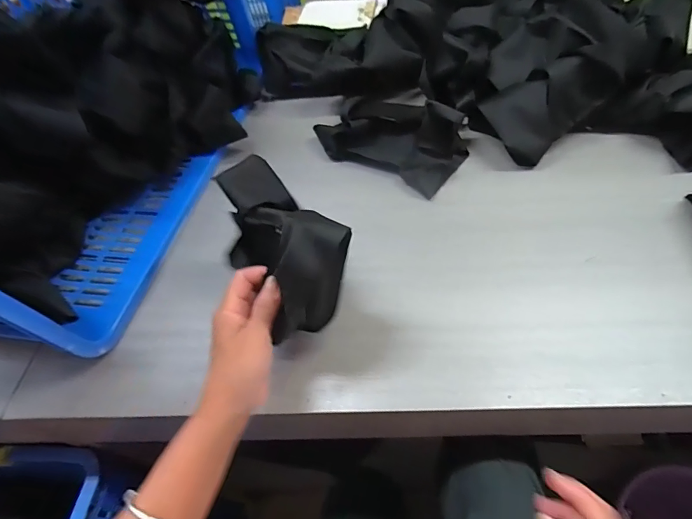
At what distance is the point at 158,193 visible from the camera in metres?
0.624

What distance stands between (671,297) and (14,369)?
2.446 ft

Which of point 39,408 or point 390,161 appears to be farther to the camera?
point 390,161

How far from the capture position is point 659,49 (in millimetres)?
543

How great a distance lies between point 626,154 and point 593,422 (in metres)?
0.375

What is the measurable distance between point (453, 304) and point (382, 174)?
0.791ft

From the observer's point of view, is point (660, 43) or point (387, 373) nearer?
point (387, 373)

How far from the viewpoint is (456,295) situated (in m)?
0.479

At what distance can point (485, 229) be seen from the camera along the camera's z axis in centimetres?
51.7

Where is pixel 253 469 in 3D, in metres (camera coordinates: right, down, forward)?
(-0.220, 0.513, 1.024)

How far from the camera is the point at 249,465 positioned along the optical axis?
102.0cm

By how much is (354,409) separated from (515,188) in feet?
1.197

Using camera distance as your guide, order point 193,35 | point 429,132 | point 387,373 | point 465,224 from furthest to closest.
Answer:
1. point 193,35
2. point 429,132
3. point 465,224
4. point 387,373

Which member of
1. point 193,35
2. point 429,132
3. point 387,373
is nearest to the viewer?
point 387,373

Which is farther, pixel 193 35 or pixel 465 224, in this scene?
pixel 193 35

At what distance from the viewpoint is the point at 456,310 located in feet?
1.545

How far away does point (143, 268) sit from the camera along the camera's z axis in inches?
21.16

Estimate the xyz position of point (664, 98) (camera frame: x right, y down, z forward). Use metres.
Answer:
(0.445, -0.225, 0.519)

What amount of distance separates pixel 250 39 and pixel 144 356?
562 mm

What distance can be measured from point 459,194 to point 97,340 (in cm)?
47.3

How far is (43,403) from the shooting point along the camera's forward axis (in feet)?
1.569

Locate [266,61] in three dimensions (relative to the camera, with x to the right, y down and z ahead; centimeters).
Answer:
(-13.4, -34.2, 72.1)

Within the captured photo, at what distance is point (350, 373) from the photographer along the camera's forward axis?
1.457 ft
